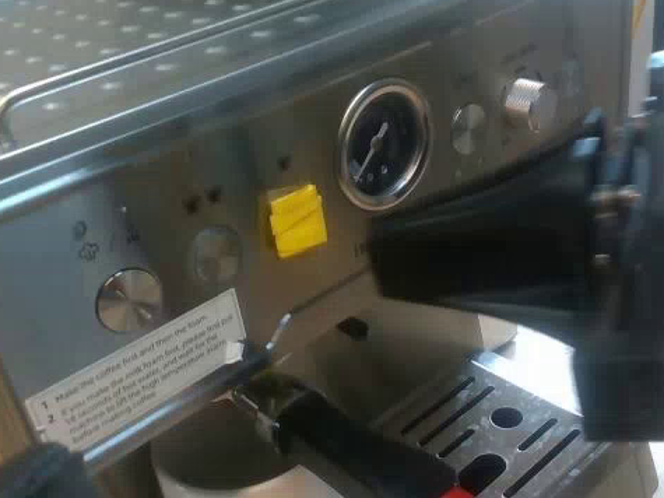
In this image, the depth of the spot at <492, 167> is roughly 33.3 centimeters.
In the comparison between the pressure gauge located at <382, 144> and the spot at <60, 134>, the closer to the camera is the spot at <60, 134>.
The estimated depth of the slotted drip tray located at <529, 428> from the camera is 48.1 centimeters.
